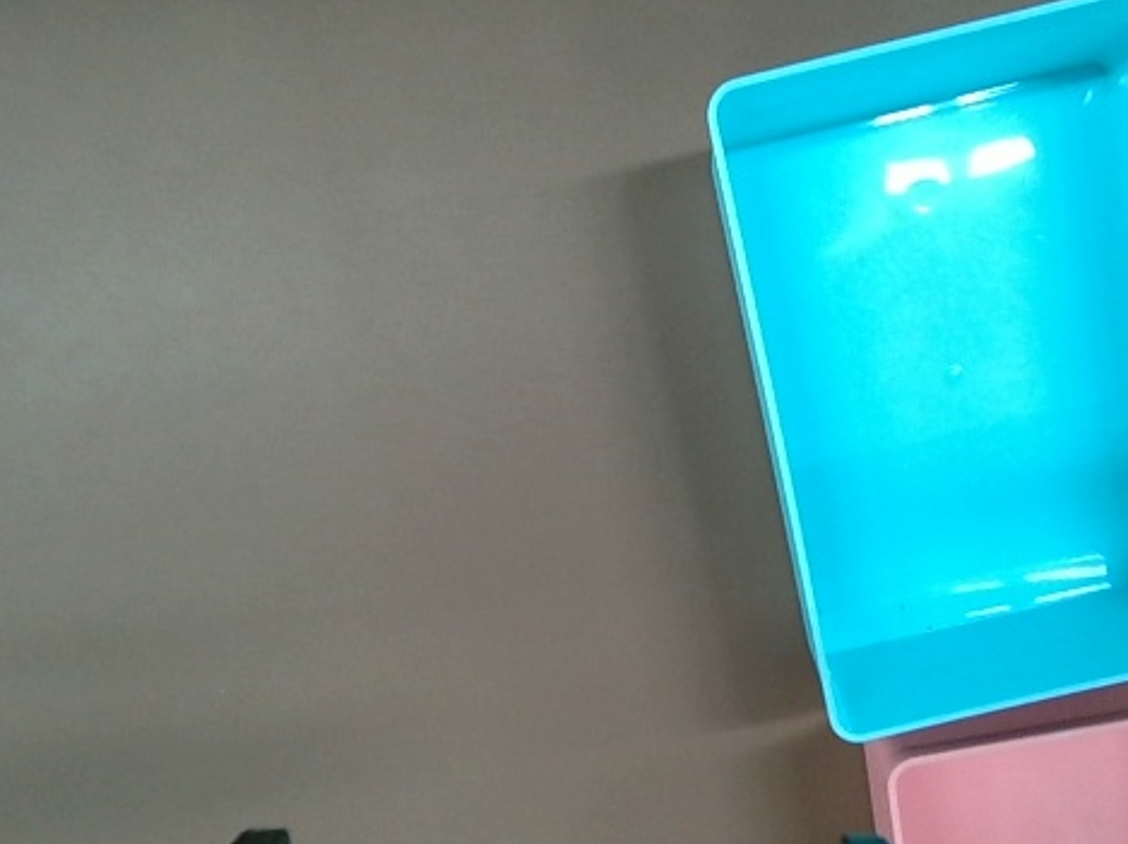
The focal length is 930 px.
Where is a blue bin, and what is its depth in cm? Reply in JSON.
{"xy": [1001, 251], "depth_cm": 51.8}
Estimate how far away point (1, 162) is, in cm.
50.0
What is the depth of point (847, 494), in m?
0.544
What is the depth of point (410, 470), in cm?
53.5
